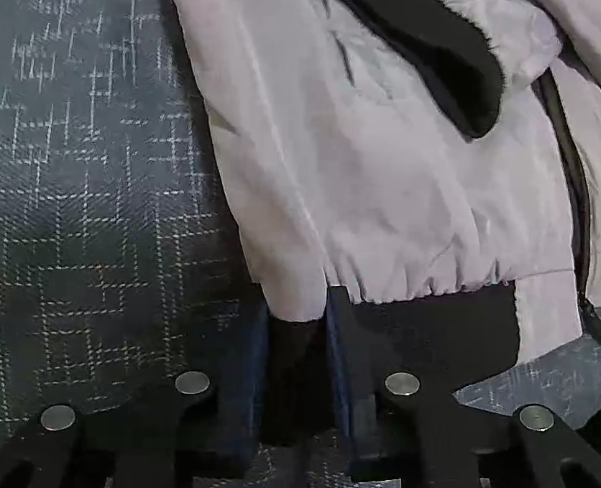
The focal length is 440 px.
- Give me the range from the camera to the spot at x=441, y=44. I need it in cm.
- 15.6 centimetres
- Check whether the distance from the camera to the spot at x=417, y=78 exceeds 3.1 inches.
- yes
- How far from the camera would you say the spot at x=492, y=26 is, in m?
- 0.174 metres
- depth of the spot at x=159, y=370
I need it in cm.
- 12.2 centimetres
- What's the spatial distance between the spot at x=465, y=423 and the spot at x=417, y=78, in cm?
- 13.5 centimetres
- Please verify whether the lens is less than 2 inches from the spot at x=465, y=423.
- no
